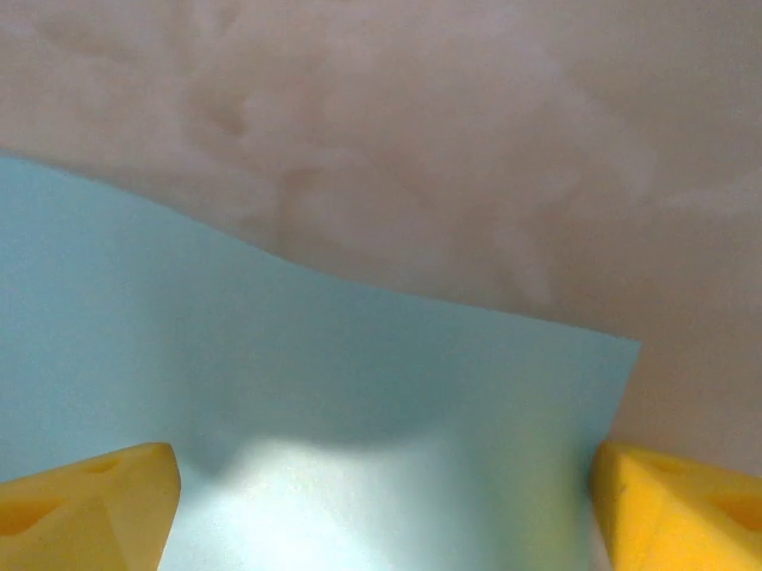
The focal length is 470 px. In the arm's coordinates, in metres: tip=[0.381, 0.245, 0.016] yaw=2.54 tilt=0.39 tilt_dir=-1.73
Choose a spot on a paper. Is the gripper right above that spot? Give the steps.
Paper: pixel (357, 393)
Where the gripper would land: (389, 453)
Gap right in the image ≈ -0.007 m
Gap up in the image ≈ 0.013 m
Image right, in the arm's axes = (cos(yaw), sin(yaw)) = (cos(2.54), sin(2.54)) = (-0.824, 0.566)
Image up, in the arm's axes = (-sin(yaw), cos(yaw)) = (-0.566, -0.824)
Move = gap right × image right + gap up × image up = -0.007 × (-0.824, 0.566) + 0.013 × (-0.566, -0.824) = (-0.002, -0.015) m
Target = tip + move = (0.381, 0.245) + (-0.002, -0.015) = (0.379, 0.230) m
Length of the move = √((-0.002)² + (-0.015)²) = 0.015 m
Lined up (within 0.02 m)? 0.015 < 0.02, so yes
